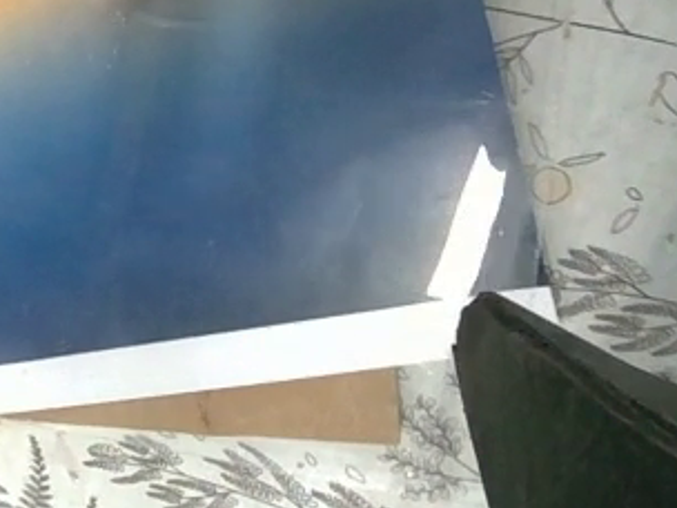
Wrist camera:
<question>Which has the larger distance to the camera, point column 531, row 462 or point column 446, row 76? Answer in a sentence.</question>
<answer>When point column 531, row 462 and point column 446, row 76 are compared by camera distance, the farther is point column 446, row 76.</answer>
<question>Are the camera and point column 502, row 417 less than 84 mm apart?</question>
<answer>No</answer>
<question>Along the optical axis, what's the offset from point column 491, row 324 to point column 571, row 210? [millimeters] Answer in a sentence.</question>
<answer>The depth of point column 571, row 210 minus the depth of point column 491, row 324 comes out to 104 mm.</answer>
